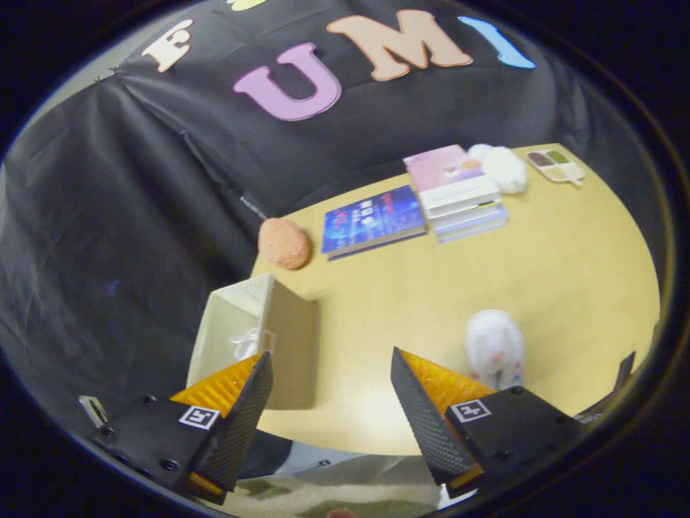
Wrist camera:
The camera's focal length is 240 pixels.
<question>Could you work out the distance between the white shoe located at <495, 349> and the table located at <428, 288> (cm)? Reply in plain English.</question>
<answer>Best guess: 18.6 cm.</answer>
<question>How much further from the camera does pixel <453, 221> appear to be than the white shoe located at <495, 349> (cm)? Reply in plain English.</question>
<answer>Approximately 16.1 cm.</answer>
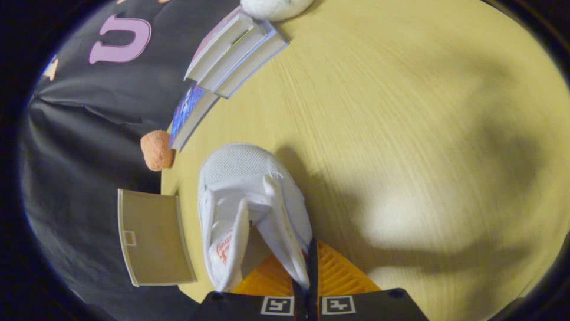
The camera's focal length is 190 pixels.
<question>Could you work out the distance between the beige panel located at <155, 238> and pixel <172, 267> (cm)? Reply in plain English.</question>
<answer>Best guess: 8.5 cm.</answer>
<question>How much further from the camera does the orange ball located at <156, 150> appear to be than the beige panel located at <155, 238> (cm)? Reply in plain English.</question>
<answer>Approximately 18.1 cm.</answer>
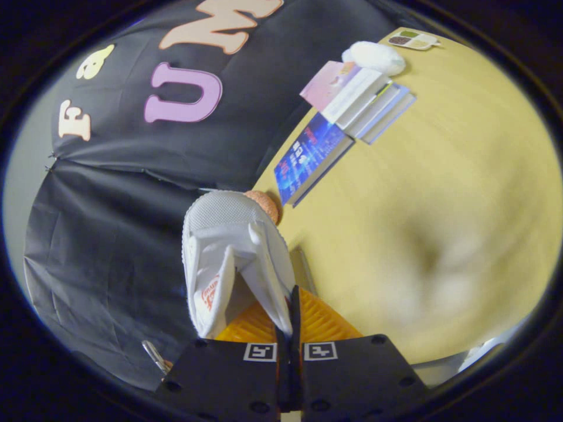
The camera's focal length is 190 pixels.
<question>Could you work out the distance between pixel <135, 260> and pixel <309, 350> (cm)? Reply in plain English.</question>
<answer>Best guess: 78.9 cm.</answer>
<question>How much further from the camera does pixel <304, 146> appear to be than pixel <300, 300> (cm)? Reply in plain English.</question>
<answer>Approximately 36.9 cm.</answer>
